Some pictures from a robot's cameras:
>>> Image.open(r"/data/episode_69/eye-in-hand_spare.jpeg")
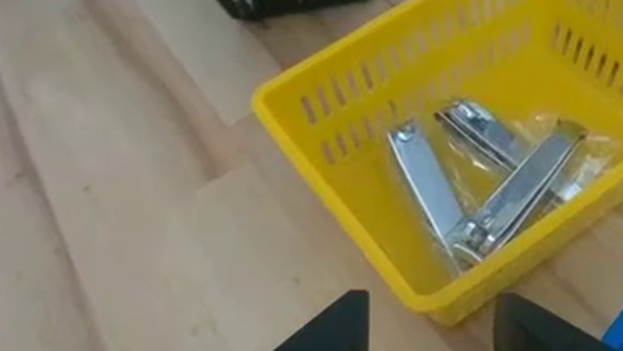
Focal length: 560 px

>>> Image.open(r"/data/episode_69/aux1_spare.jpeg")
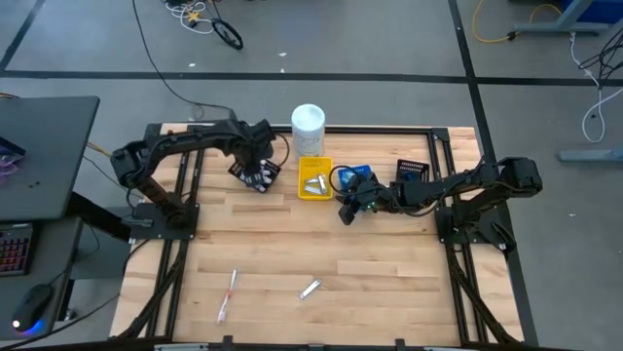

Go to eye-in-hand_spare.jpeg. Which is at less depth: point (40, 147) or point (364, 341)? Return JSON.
{"value": "point (364, 341)"}
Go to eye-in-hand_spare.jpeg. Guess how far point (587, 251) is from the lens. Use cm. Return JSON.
{"value_cm": 20.5}
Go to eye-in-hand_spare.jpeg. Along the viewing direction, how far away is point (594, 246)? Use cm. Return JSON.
{"value_cm": 20.5}
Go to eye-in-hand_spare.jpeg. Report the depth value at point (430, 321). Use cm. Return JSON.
{"value_cm": 20.6}
